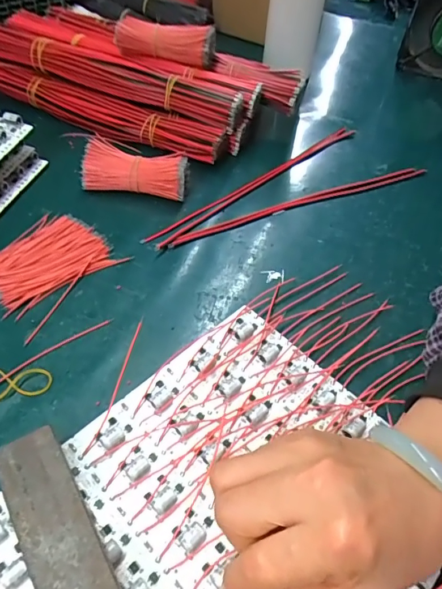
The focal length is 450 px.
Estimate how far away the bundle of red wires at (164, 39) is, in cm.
47.3
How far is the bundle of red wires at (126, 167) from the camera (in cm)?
43.6
